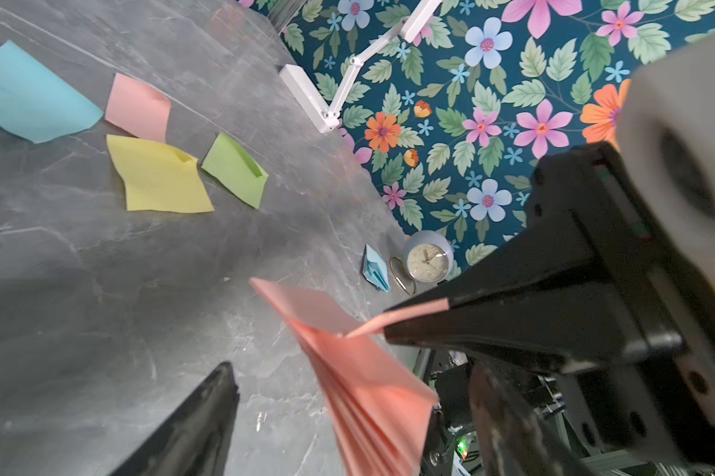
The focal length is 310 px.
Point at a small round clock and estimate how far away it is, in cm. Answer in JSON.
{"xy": [428, 257], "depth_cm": 53.7}
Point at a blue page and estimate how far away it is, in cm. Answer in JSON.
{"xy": [1, 79], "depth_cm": 22.8}
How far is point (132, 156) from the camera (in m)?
0.274
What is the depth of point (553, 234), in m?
0.106
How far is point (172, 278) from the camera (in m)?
0.249
